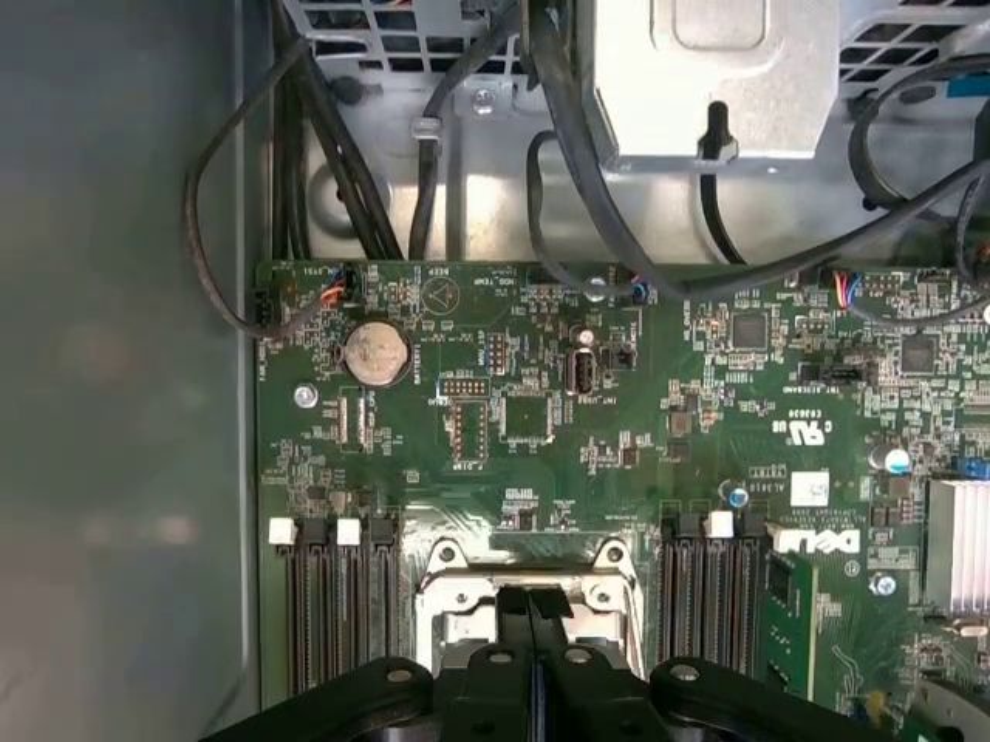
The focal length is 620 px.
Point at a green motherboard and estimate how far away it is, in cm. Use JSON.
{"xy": [514, 416], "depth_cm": 20.4}
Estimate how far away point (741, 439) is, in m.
0.206
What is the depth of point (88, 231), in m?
0.118
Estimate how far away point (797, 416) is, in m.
0.207
